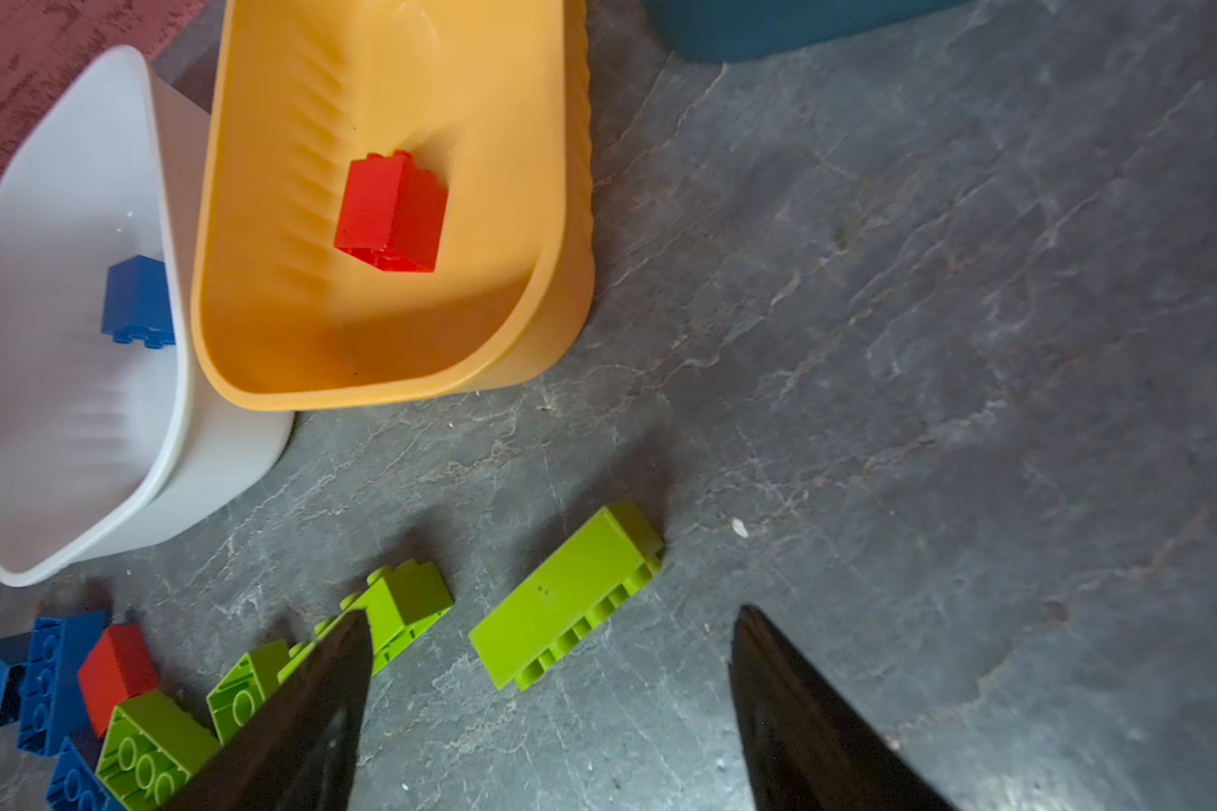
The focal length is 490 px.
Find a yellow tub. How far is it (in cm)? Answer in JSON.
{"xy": [399, 40], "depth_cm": 26.4}
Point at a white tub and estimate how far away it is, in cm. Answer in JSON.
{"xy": [116, 449], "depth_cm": 30.0}
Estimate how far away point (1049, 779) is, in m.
0.127
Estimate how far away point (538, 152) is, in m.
0.219
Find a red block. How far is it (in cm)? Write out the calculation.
Pixel: (394, 196)
Edges: (342, 201), (443, 220)
Size in pixels = √((443 − 342)² + (220 − 201)²) = 103 px
Real size ≈ 4.3 cm
Depth = focal length × real size ÷ size in pixels = 490 × 4.3 ÷ 103 = 20.5 cm
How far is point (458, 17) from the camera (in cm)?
25.1
